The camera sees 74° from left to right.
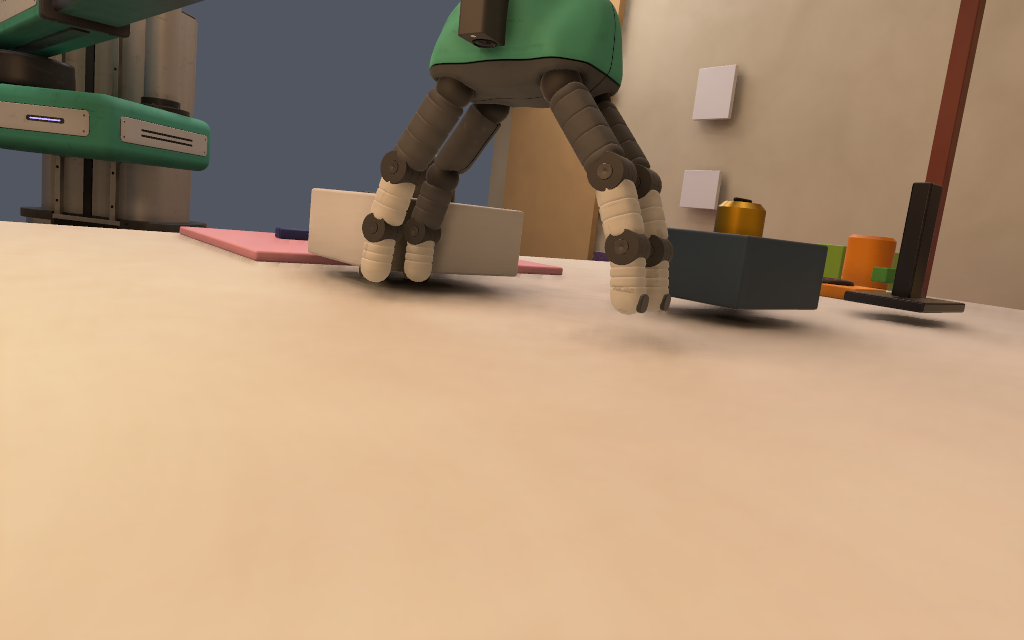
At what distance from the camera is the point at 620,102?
3125mm

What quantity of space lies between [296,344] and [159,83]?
1.095m

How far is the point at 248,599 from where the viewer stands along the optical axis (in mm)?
86

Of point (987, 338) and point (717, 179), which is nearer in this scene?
point (987, 338)

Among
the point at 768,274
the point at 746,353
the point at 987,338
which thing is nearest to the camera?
the point at 746,353

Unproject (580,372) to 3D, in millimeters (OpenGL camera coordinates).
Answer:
(24, -19, -240)

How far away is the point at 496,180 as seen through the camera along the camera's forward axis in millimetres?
3851

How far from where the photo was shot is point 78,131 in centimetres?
96.4

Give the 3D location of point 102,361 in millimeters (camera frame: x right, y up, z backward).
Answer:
(-112, -11, -186)

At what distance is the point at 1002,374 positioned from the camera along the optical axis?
346 mm

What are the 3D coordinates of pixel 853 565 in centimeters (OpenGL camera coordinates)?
(5.7, -4.1, -11.4)

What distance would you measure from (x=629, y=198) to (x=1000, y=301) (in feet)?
7.161

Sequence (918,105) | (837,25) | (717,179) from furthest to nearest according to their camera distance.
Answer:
(717,179)
(837,25)
(918,105)

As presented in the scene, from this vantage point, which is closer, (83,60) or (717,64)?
(83,60)

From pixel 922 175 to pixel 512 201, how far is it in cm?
200.6

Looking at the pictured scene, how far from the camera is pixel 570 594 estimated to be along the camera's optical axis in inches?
3.75

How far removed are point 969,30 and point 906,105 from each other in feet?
4.727

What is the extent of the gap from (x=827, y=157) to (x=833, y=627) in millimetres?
2595

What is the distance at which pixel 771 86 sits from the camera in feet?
8.347

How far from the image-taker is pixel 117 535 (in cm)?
9.7

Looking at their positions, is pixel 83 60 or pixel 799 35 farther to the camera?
pixel 799 35

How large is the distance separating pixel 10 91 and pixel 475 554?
3.866ft

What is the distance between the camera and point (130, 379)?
0.172m
